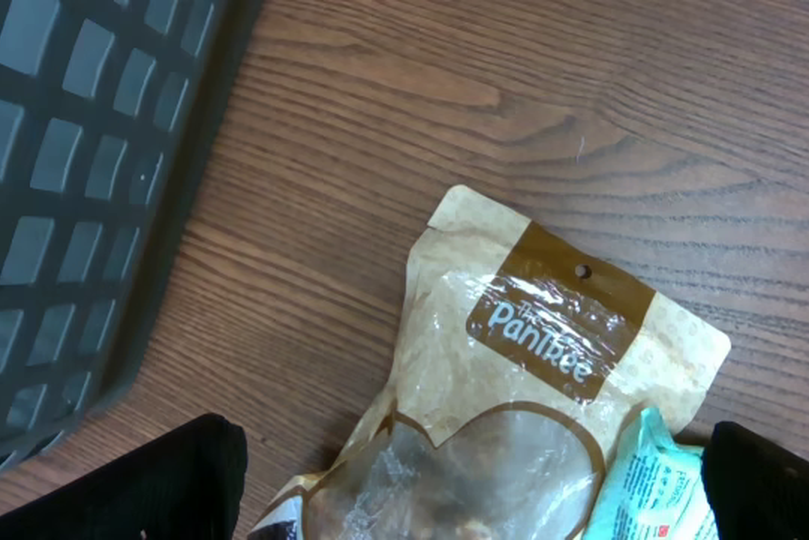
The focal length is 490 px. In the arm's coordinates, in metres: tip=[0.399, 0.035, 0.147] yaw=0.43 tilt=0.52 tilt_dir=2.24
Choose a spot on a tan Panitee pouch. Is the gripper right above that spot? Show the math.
Tan Panitee pouch: at (546, 345)
Where the gripper would land: (504, 357)
Gap right in the image ≈ 0.019 m
Gap up in the image ≈ 0.006 m
Image right, in the arm's axes = (cos(yaw), sin(yaw)) = (cos(0.43), sin(0.43)) = (0.909, 0.417)
Image up, in the arm's axes = (-sin(yaw), cos(yaw)) = (-0.417, 0.909)
Move = gap right × image right + gap up × image up = 0.019 × (0.909, 0.417) + 0.006 × (-0.417, 0.909) = (0.015, 0.013) m
Goal = tip + move = (0.399, 0.035) + (0.015, 0.013) = (0.414, 0.048) m
Length of the move = √(0.015² + 0.013²) = 0.01985 m
Lined up (within 0.02 m)? 0.01985 < 0.02, so yes
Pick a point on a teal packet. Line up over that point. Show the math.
Teal packet: at (652, 504)
Where the gripper would land: (504, 357)
Gap right in the image ≈ 0.063 m
Gap up in the image ≈ -0.060 m
Image right, in the arm's axes = (cos(yaw), sin(yaw)) = (cos(0.43), sin(0.43)) = (0.909, 0.417)
Image up, in the arm's axes = (-sin(yaw), cos(yaw)) = (-0.417, 0.909)
Move = gap right × image right + gap up × image up = 0.063 × (0.909, 0.417) + (-0.060) × (-0.417, 0.909) = (0.082, -0.028) m
Goal = tip + move = (0.399, 0.035) + (0.082, -0.028) = (0.481, 0.007) m
Length of the move = √(0.082² + (-0.028)²) = 0.087 m
Lined up before the move (within 0.02 m)? 0.087 ≥ 0.02, so no
